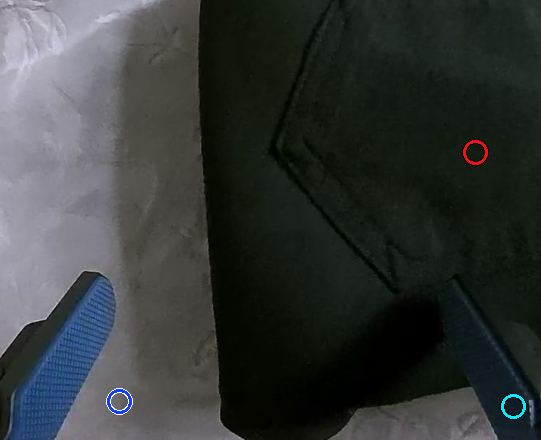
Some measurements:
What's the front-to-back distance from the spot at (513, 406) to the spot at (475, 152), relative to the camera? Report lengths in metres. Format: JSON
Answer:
{"result_m": 0.05}
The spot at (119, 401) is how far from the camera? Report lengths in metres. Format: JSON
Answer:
{"result_m": 0.21}
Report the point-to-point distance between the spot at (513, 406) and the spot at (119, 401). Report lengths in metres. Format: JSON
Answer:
{"result_m": 0.20}
